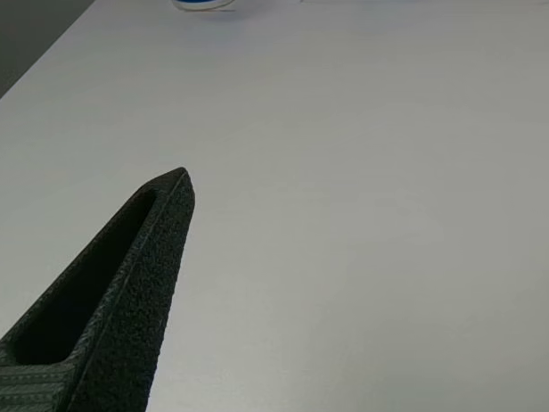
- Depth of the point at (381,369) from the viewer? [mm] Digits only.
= 239
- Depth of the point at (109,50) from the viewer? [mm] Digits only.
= 499
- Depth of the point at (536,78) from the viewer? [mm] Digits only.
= 388
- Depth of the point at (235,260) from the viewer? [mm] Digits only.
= 301
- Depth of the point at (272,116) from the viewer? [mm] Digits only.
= 395
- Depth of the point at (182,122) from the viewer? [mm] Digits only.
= 403
